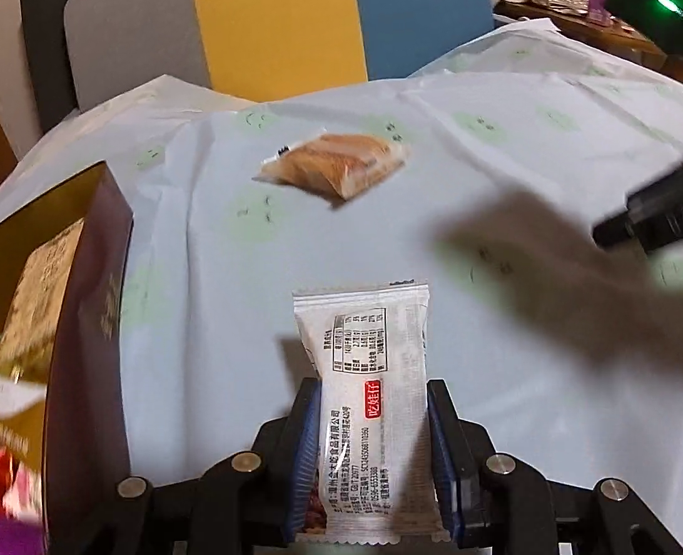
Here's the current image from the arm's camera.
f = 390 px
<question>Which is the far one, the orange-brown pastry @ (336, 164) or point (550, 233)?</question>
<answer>the orange-brown pastry @ (336, 164)</answer>
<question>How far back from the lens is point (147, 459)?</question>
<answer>0.138 metres</answer>
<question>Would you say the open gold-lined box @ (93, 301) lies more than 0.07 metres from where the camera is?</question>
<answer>yes</answer>
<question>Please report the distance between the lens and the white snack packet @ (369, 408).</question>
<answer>0.109 metres</answer>
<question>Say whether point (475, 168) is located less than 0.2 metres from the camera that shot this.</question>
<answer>no</answer>
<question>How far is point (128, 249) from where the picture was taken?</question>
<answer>0.240 metres</answer>
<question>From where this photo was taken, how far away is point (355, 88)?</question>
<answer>0.400 metres</answer>
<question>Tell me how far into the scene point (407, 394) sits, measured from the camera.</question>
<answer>0.111 metres</answer>
